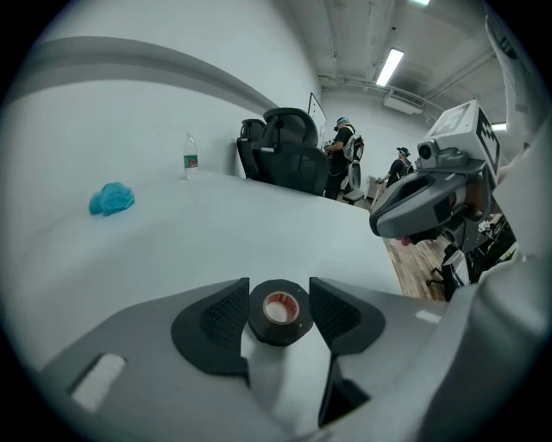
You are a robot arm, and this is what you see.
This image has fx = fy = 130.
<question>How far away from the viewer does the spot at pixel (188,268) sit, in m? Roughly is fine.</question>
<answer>0.16 meters</answer>
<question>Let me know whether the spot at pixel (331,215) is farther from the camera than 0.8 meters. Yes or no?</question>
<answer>No</answer>
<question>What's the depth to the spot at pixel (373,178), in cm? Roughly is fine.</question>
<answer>318 centimeters</answer>
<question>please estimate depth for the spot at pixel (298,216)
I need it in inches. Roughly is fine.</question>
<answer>14 inches</answer>
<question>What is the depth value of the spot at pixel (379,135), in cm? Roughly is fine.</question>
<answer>274 centimeters</answer>
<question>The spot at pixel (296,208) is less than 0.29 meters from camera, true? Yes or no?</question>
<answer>No</answer>
